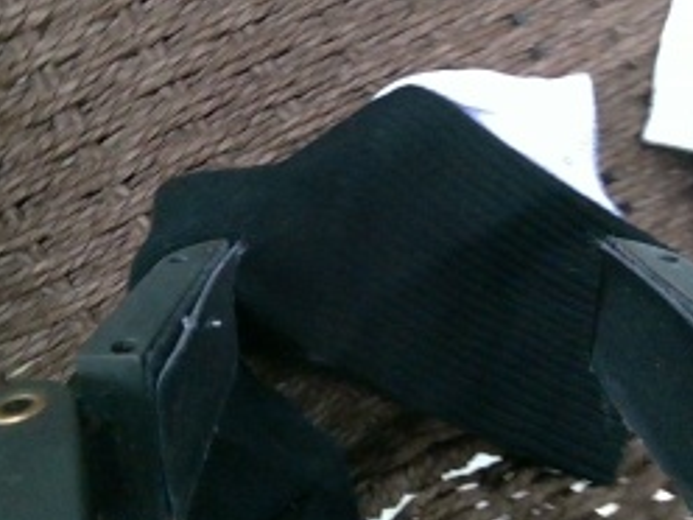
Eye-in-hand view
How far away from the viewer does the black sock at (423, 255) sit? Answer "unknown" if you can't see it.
15 cm.
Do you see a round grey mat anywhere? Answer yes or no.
No.
